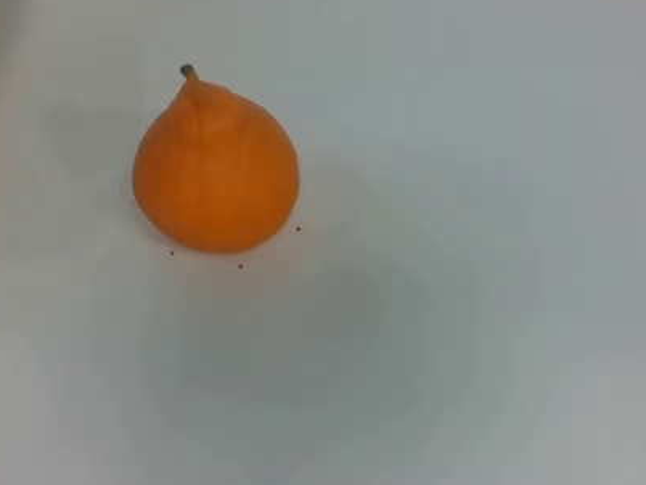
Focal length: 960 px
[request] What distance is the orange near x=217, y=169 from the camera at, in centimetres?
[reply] Roughly 44.5 centimetres
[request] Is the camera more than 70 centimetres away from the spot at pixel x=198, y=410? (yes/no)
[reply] No
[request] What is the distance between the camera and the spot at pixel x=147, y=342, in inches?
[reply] Roughly 18.0 inches
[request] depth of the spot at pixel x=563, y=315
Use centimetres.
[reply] Roughly 46.6 centimetres
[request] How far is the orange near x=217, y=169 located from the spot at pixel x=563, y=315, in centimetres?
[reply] Roughly 17.8 centimetres
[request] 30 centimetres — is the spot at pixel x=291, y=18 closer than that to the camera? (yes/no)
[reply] No
